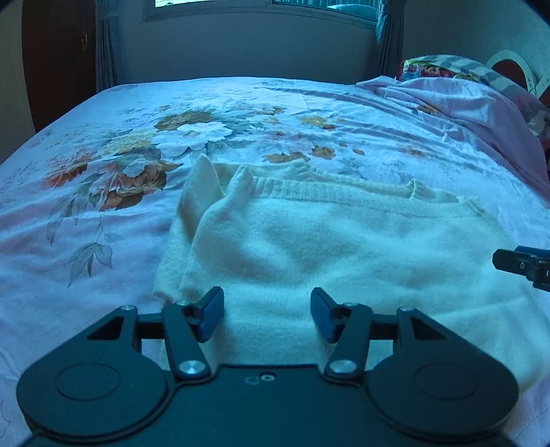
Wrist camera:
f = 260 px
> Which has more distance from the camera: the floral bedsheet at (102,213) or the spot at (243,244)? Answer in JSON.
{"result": "floral bedsheet at (102,213)"}
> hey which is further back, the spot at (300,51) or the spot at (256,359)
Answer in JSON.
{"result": "spot at (300,51)"}
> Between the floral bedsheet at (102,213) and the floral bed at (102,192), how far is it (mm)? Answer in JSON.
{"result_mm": 47}
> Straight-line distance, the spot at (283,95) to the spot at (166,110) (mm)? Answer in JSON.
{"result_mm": 331}
